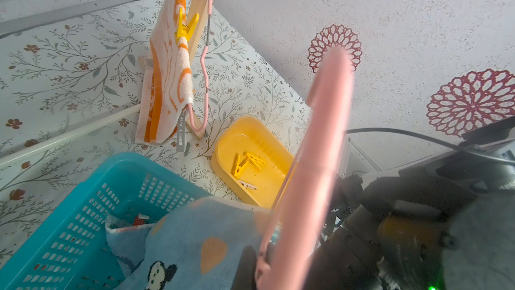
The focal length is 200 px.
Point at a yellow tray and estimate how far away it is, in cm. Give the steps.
Pixel: (247, 135)
Opposite edges: (229, 187), (277, 139)
Size in the image = √((277 - 229)² + (187 - 139)²) = 68 px
Actual size ≈ 17.1 cm
Depth = focal length · actual size / size in the image = 200 · 17.1 / 68 = 50.3 cm
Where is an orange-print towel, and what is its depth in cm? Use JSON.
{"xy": [170, 92], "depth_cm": 28.1}
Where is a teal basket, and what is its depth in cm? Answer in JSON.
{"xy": [61, 271], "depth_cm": 25.5}
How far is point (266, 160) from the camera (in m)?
0.530
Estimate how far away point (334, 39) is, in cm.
62.9
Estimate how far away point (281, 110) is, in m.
0.650
